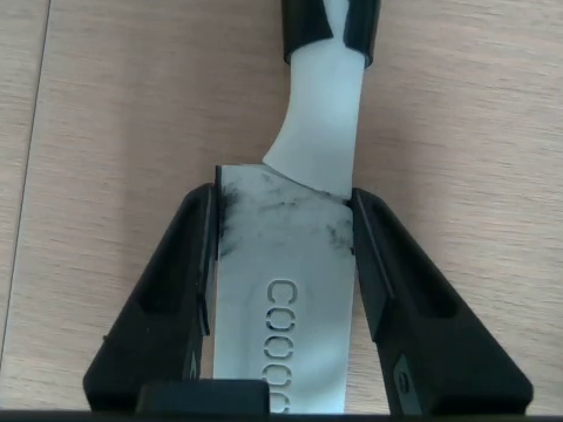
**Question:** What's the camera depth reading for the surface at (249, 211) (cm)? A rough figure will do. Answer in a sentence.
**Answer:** Seen from the camera, the surface at (249, 211) lies at a depth of 12 cm.

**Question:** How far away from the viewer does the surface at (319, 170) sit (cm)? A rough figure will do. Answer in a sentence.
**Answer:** The depth of the surface at (319, 170) is 12 cm.

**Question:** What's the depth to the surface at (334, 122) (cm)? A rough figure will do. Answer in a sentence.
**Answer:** The surface at (334, 122) sits 12 cm from the camera.

